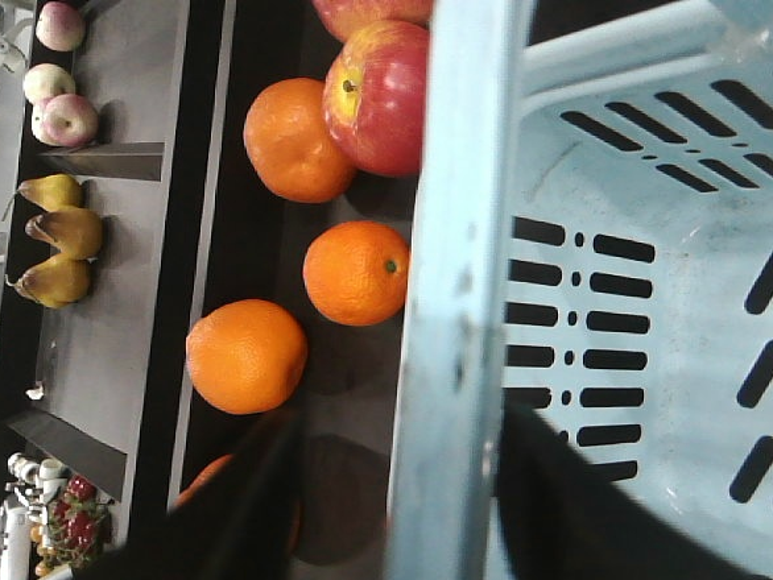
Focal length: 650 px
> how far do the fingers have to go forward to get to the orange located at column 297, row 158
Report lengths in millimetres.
Roughly 369 millimetres ahead of the tips.
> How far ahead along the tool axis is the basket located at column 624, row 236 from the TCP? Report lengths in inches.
Around 7 inches to go.
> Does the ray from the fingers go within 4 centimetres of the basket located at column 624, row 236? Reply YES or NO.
NO.
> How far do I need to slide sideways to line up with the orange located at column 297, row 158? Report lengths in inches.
For the orange located at column 297, row 158: 3 inches to the left.
